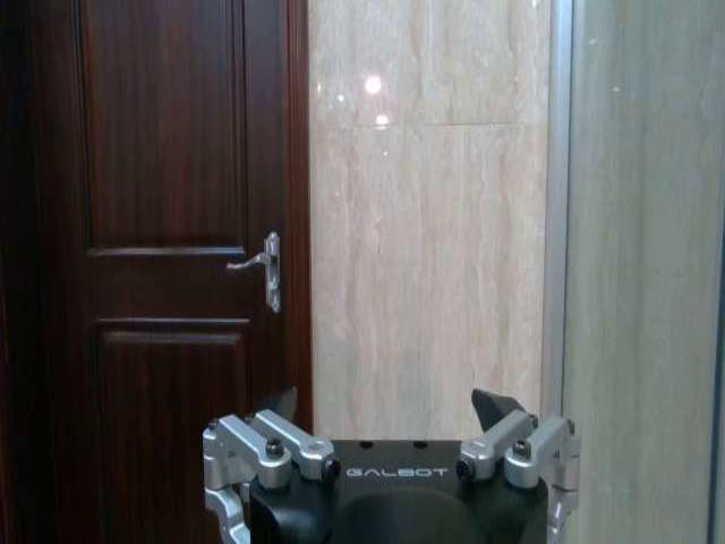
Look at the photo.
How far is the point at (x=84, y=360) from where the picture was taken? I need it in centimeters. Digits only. 99.1
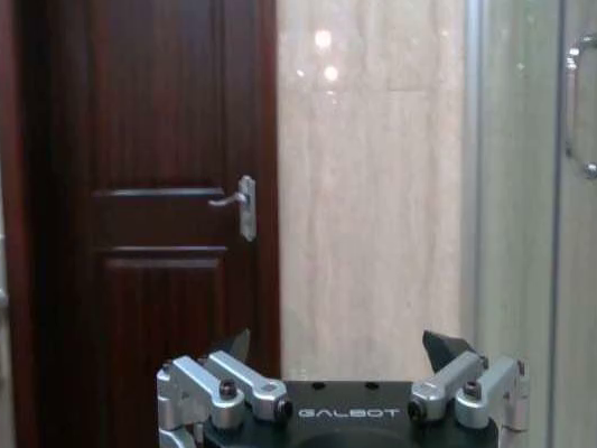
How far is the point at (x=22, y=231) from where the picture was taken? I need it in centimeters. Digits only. 111.5
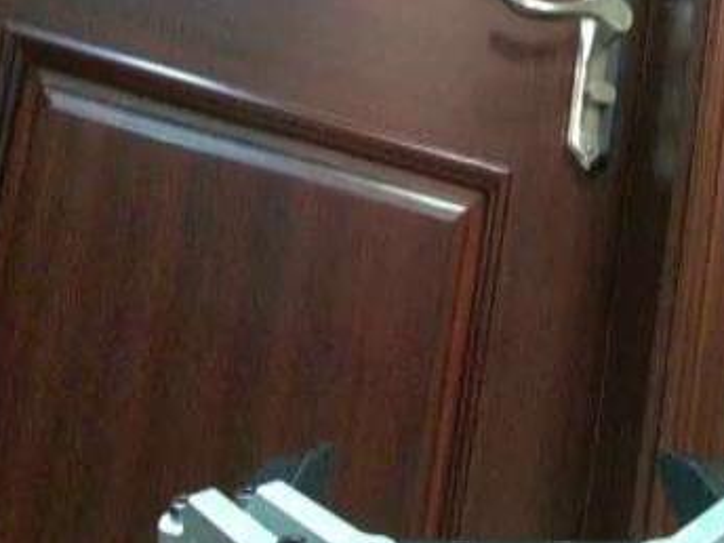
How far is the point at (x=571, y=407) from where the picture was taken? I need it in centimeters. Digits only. 63.3
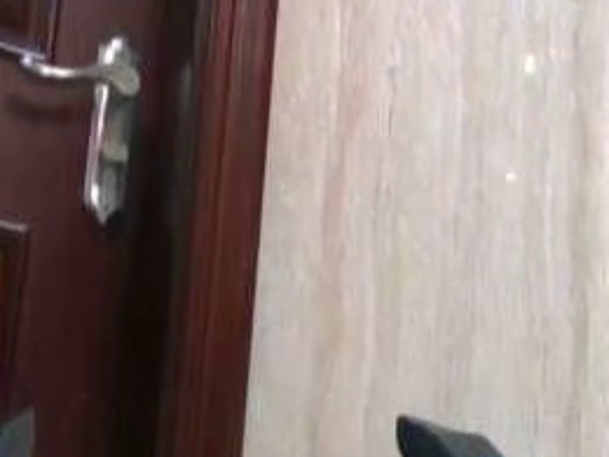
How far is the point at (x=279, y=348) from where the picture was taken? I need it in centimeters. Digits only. 72.7
